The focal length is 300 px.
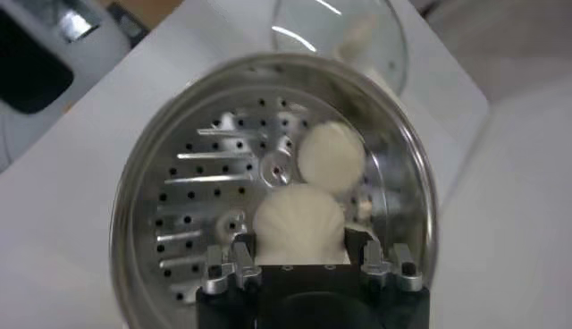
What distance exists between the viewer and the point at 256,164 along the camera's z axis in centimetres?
30.1

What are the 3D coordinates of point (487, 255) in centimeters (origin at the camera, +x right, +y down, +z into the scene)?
(31.9, 14.0, 47.4)

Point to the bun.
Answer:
[299, 219]

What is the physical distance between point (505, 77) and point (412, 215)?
610 mm

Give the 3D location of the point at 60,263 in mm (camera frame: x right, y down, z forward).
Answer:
(-279, 116, 358)

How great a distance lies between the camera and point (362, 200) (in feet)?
1.116

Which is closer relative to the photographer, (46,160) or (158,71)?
(46,160)

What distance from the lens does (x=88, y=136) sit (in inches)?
15.04

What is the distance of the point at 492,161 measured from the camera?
586mm

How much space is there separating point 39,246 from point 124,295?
9.67 inches

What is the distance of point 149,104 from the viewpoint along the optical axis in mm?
413

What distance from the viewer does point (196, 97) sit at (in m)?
0.235

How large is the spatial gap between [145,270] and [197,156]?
10.7 cm

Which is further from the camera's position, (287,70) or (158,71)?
(158,71)

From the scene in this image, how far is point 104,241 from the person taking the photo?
1.236 feet

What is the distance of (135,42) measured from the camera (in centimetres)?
102.1

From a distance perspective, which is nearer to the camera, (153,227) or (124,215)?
(124,215)

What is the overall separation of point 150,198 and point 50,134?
22.0 centimetres
